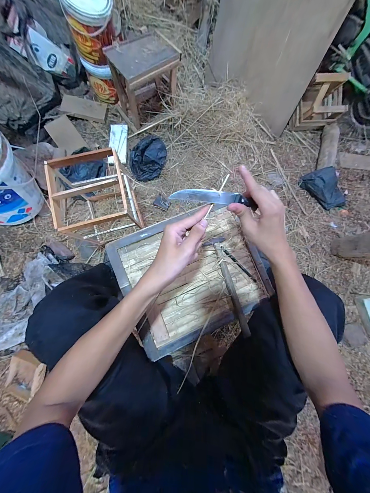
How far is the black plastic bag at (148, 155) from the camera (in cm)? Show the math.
Opposite edges: (148, 135), (148, 181)
True size across the line of sight ~ 23.6 cm
Apparent size = 181 - 135 = 46 px
Focal length ~ 170 px
Distance from the camera = focal length * true size / apparent size = 170 * 23.6 / 46 = 87.2 cm
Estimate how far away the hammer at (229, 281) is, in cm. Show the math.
Opposite edges: (217, 237), (245, 337)
True size across the line of sight ~ 29.2 cm
Apparent size = sqrt((245 - 217)**2 + (337 - 237)**2) = 104 px
Distance from the camera = focal length * true size / apparent size = 170 * 29.2 / 104 = 47.7 cm
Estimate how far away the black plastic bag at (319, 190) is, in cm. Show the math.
Opposite edges: (315, 170), (329, 210)
True size across the line of sight ~ 22.0 cm
Apparent size = sqrt((329 - 315)**2 + (210 - 170)**2) = 42 px
Distance from the camera = focal length * true size / apparent size = 170 * 22.0 / 42 = 89.0 cm
